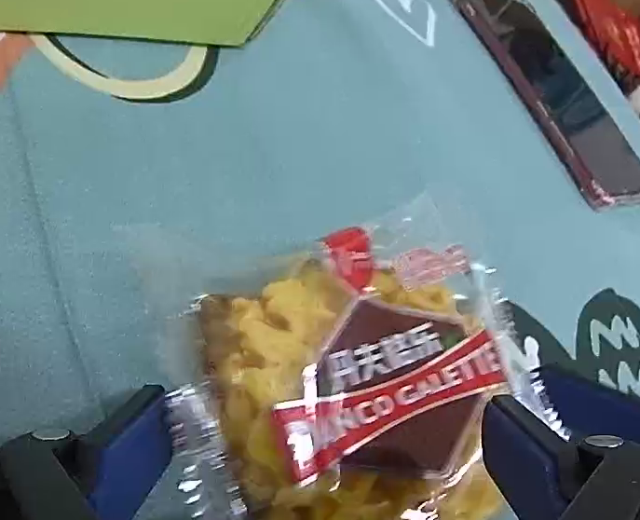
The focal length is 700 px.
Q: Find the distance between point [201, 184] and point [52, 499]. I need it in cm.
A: 14.3
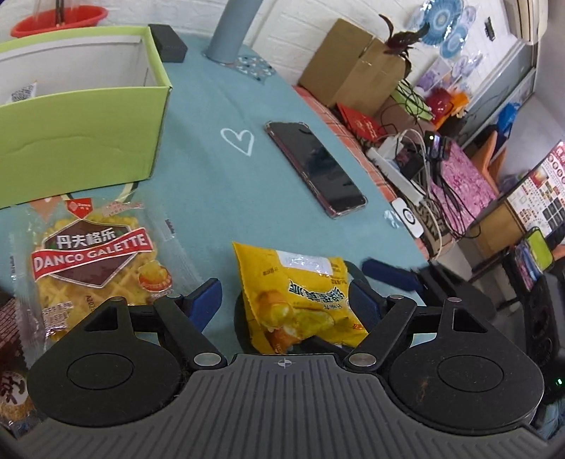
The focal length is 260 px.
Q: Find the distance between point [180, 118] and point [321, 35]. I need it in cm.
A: 60.5
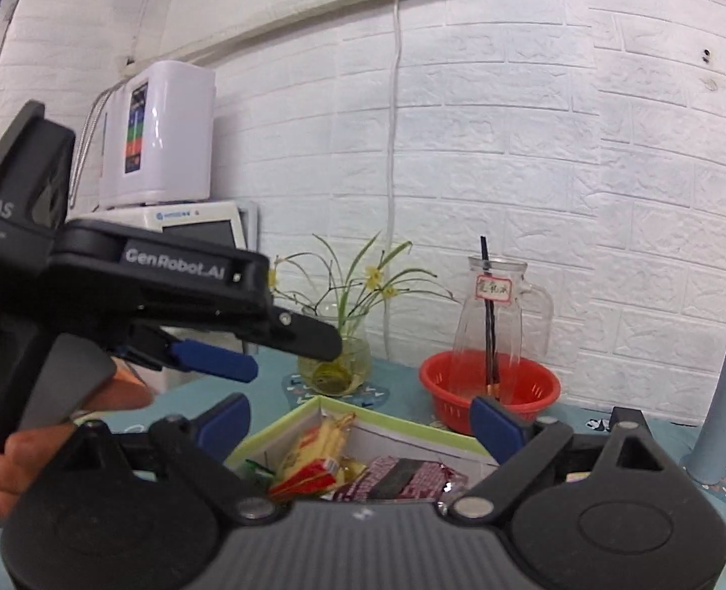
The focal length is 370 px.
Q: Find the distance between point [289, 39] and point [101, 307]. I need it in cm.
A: 74.9
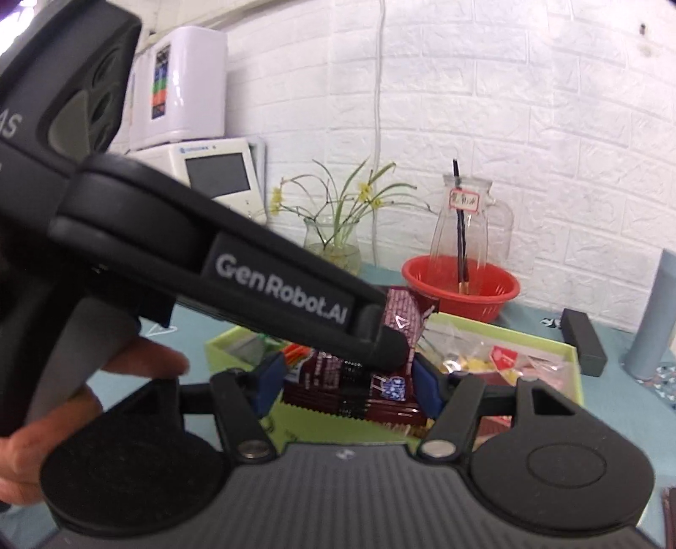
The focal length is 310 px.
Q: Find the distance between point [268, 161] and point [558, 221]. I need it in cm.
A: 64.8
